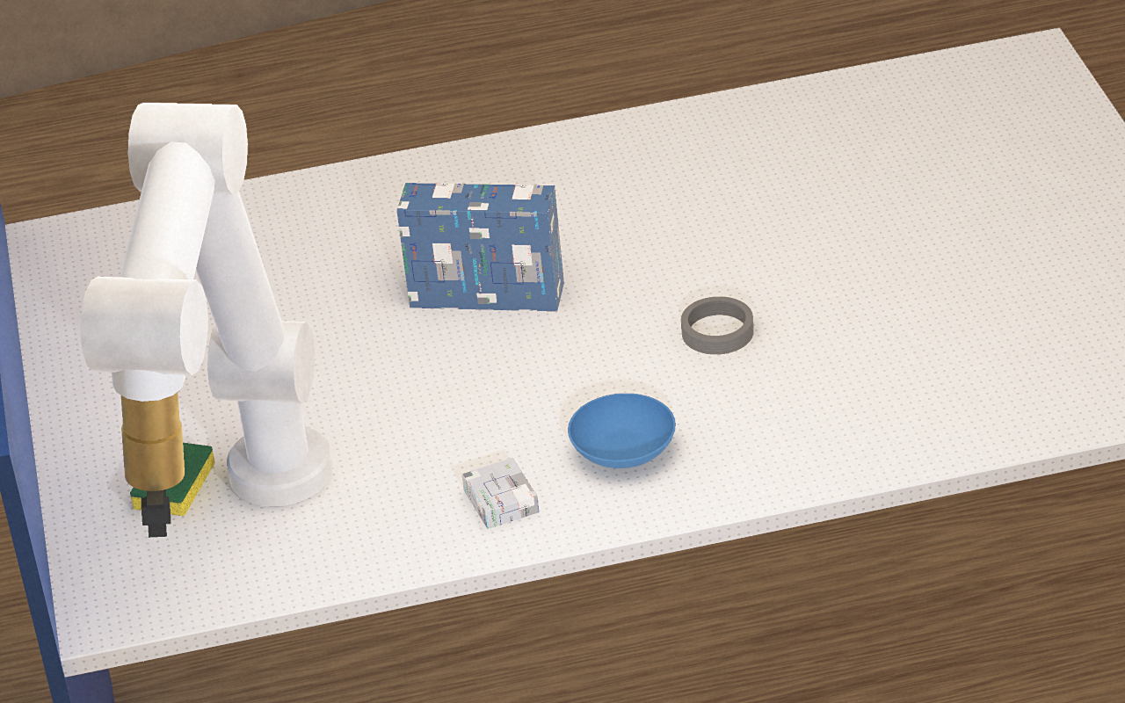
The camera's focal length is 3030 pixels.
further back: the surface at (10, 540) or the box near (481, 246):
surface at (10, 540)
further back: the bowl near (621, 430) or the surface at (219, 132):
bowl near (621, 430)
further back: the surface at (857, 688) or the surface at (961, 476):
surface at (857, 688)
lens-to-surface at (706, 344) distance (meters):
3.94
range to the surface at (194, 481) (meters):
3.79
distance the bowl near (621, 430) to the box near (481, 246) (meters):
0.34
